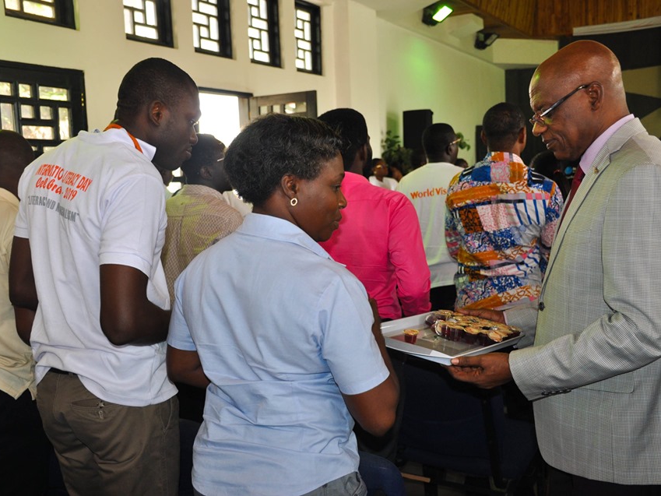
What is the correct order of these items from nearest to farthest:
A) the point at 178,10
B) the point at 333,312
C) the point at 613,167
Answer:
the point at 333,312 → the point at 613,167 → the point at 178,10

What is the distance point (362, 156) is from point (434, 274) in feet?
4.21

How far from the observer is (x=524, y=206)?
2.36 m

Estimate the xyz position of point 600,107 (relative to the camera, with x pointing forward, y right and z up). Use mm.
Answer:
(1441, 645, 334)

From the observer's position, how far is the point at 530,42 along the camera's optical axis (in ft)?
39.7

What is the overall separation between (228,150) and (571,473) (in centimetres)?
109

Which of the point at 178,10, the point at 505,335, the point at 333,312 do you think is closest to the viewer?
the point at 333,312

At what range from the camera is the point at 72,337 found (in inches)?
58.8

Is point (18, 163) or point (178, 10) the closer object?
point (18, 163)

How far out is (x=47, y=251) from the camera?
4.99 feet

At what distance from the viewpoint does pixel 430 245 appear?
3622mm

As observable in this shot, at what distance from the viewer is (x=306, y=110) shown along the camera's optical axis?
6.76 m

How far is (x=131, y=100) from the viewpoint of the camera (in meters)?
1.63

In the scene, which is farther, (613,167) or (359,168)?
(359,168)

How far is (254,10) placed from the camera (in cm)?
727

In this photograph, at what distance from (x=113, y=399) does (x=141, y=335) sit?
0.19 m

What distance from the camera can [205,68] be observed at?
21.4 feet

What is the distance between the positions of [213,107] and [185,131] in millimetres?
5434

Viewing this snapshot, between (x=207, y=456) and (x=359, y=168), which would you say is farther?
(x=359, y=168)

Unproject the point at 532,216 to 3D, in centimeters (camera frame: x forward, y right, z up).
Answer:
(236, 79, 12)

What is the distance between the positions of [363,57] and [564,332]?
7.84 metres

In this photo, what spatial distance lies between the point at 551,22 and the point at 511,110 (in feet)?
29.3

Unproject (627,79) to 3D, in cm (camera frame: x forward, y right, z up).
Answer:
(1059, 520, 295)
